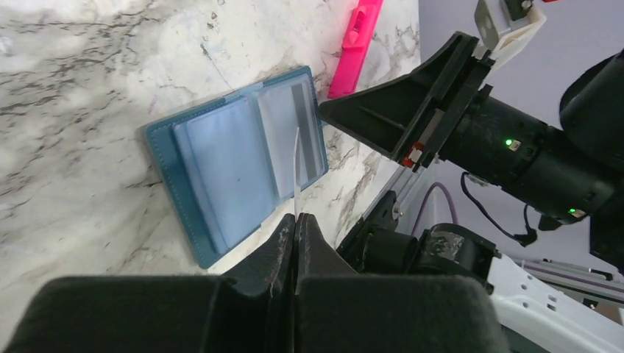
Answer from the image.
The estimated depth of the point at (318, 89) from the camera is 30.5 centimetres.
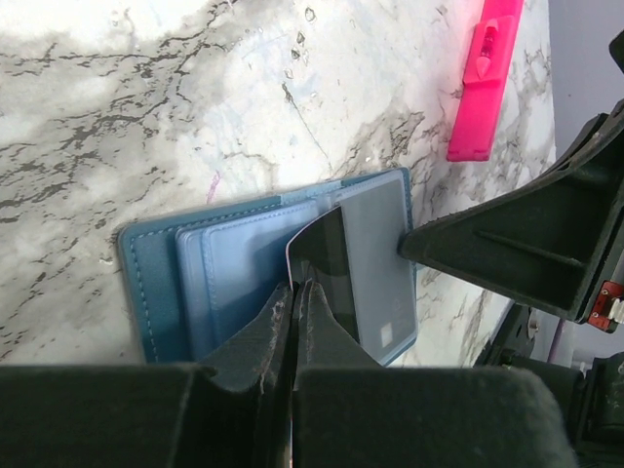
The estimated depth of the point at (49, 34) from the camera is 10.3 centimetres.
